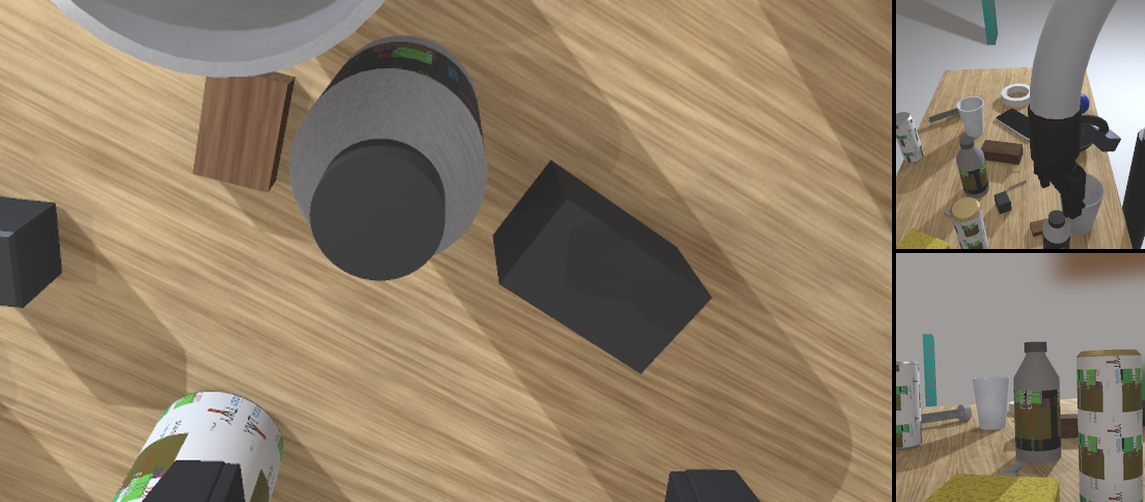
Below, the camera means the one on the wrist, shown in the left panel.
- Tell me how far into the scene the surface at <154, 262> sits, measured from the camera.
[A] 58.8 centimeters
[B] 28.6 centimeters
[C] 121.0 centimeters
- B
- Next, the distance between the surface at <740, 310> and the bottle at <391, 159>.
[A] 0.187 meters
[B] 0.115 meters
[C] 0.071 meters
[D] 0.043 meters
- A
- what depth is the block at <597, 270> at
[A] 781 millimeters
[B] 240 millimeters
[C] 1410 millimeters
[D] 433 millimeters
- B
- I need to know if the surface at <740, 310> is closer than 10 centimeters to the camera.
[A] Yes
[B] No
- B
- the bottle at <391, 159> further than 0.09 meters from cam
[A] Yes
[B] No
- A
